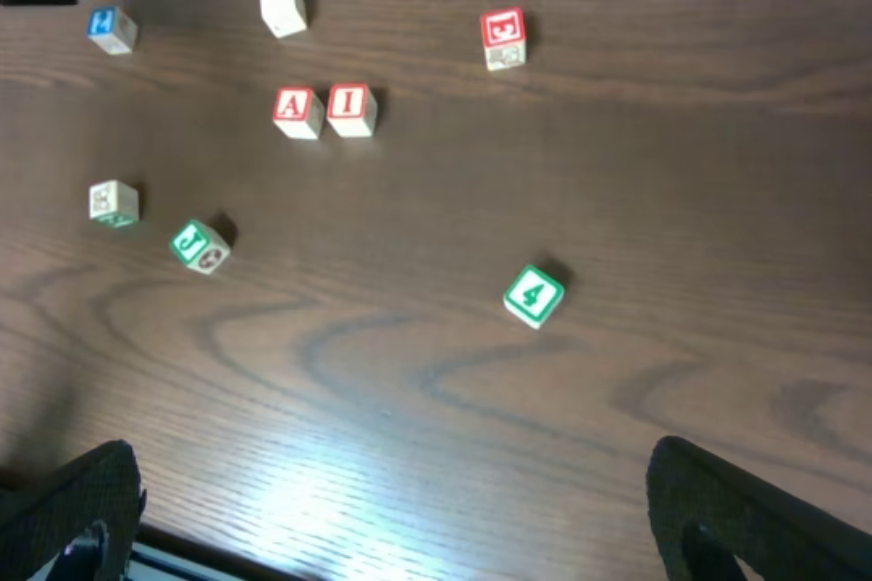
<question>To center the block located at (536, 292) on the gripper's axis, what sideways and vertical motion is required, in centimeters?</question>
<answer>Right by 10 centimeters, then down by 7 centimeters.</answer>
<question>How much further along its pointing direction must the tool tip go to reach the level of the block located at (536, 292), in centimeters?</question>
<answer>Around 24 centimeters.</answer>
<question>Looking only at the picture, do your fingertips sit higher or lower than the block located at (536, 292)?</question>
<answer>Lower.</answer>
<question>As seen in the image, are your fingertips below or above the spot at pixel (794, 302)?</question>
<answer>Below.</answer>
